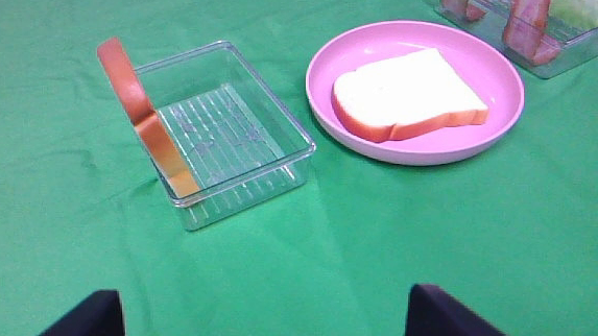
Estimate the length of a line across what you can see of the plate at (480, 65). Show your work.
Actual span ≈ 20.7 cm
Edges: (307, 92), (523, 92)
Span in the image = 523 - 307 = 216 px
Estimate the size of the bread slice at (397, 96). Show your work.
Actual span ≈ 13.1 cm
Edges: (334, 110), (465, 83)
Span in the image = √((465 - 334)² + (110 - 83)²) = 134 px
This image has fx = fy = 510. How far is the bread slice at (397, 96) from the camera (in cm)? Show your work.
Depth = focal length × actual span / span in the image = 510 × 13.1 / 134 = 49.9 cm
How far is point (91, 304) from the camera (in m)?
0.107
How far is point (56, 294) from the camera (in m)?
0.411
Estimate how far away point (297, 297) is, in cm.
39.8
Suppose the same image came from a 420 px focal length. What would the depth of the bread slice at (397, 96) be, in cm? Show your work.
Depth = focal length × actual span / span in the image = 420 × 13.1 / 134 = 41.1 cm
